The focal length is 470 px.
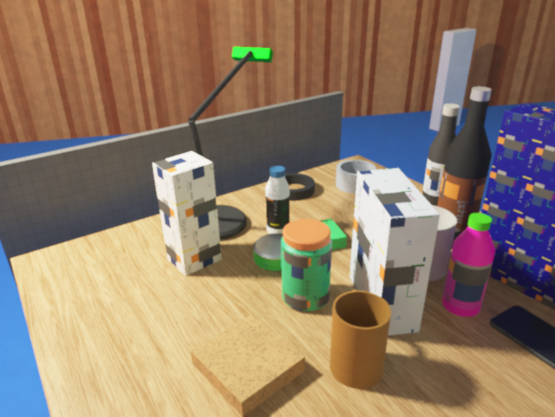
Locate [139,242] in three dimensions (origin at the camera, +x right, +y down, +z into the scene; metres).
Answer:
(-0.283, 0.070, 0.946)

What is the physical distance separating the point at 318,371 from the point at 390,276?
166mm

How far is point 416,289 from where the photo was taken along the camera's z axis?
0.674m

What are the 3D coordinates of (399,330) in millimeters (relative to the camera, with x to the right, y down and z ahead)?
(184, 184, 709)

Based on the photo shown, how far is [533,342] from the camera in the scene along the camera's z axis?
685mm

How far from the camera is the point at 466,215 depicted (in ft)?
2.860

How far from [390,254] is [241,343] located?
0.800ft

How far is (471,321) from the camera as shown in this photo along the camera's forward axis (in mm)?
737

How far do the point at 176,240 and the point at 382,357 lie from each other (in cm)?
40.4

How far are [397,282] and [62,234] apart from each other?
0.753 m

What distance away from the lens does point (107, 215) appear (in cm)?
107.9

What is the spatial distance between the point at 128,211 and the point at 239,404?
0.651m

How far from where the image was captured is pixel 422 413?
0.593m

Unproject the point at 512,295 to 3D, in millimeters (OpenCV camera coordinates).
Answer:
(394, 146, 789)

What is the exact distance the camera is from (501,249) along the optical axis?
0.798 metres

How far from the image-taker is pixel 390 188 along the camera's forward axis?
68.4cm

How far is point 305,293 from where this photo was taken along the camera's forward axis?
2.411 ft
